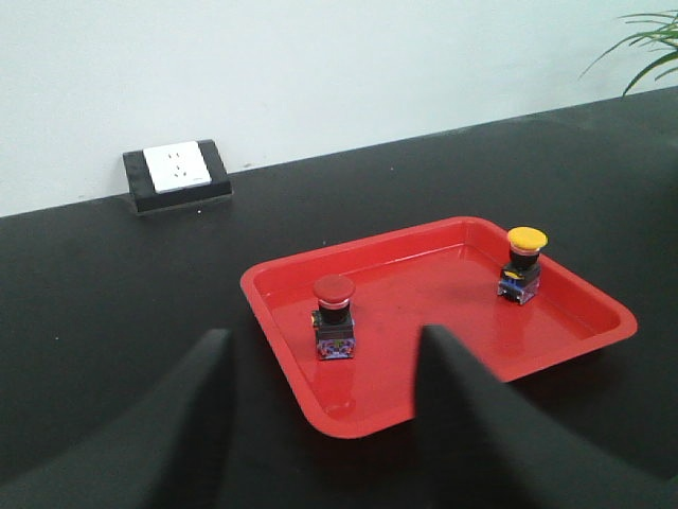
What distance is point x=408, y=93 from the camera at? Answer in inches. The camera is 40.7 inches from point x=408, y=93.
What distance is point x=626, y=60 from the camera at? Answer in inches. The camera is 49.5 inches from point x=626, y=60.
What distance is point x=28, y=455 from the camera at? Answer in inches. The camera is 16.5 inches from point x=28, y=455.
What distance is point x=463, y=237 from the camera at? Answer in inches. The camera is 26.9 inches from point x=463, y=237.
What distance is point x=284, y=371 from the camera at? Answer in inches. The camera is 17.6 inches from point x=284, y=371.
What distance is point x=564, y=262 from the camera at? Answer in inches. The camera is 25.4 inches from point x=564, y=262.
